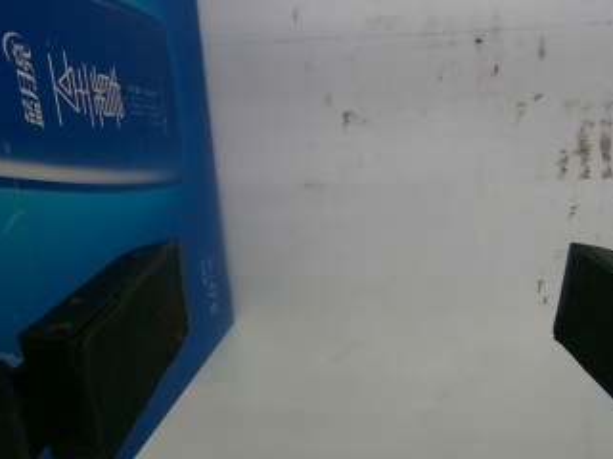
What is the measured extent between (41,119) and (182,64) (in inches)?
4.00

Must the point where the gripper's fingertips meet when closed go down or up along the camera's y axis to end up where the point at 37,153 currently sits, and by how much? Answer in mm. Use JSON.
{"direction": "up", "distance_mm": 27}

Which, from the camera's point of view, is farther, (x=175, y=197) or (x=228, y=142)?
(x=228, y=142)

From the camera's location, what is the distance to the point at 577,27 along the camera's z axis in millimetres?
199

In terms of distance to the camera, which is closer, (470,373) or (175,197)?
(175,197)

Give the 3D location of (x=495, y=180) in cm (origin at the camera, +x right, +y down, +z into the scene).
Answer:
(10.3, -2.7, 22.0)

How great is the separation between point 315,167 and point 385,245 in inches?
2.37

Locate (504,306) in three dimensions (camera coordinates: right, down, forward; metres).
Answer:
(0.116, 0.045, 0.236)

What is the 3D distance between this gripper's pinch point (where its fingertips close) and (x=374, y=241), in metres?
0.127

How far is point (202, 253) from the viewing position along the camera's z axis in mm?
214

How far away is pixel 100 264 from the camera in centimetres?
13.4

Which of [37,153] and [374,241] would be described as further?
[374,241]

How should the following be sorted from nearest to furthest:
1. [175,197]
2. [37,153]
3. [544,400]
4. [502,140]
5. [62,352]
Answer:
[62,352] → [37,153] → [175,197] → [502,140] → [544,400]

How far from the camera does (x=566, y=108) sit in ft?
0.681

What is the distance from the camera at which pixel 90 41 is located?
0.427ft

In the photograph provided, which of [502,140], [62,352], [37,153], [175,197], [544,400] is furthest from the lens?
[544,400]

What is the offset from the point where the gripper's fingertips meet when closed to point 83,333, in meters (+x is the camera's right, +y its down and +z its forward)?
(-0.048, 0.007, -0.051)

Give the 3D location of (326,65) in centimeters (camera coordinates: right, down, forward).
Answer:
(1.1, -8.6, 21.9)

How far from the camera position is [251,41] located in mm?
221

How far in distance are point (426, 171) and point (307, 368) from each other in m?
0.141

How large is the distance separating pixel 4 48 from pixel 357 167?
163 mm

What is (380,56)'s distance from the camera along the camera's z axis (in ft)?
0.703

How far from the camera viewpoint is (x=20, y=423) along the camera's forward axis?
0.175 feet

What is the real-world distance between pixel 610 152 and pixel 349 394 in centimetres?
20.4

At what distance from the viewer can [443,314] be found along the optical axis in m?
0.242

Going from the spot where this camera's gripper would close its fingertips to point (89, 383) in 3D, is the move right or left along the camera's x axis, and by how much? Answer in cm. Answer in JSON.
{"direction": "left", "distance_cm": 4.7}

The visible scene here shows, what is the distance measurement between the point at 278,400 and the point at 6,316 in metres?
0.201
